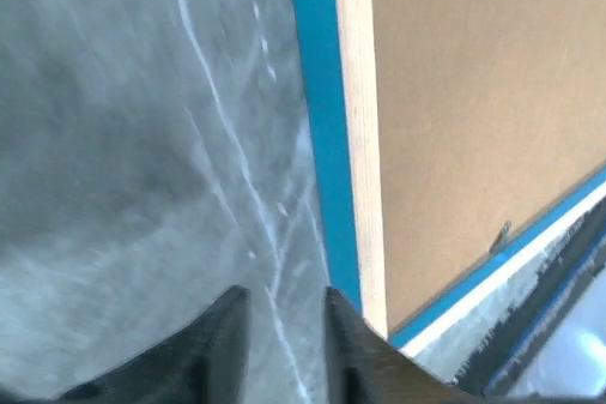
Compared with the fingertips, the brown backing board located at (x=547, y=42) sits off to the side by 12 centimeters right.
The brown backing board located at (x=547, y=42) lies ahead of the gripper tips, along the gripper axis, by 15 centimeters.
